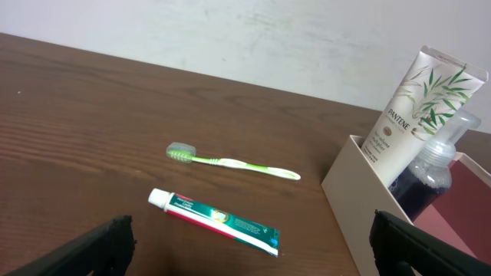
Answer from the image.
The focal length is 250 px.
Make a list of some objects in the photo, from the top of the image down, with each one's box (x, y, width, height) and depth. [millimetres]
- white Pantene tube: [361, 46, 127, 141]; 223 mm
- clear pump bottle: [388, 109, 92, 112]; 255 mm
- white box: [321, 136, 170, 139]; 284 mm
- green white toothbrush: [166, 143, 135, 37]; 332 mm
- toothpaste tube: [148, 189, 131, 68]; 259 mm

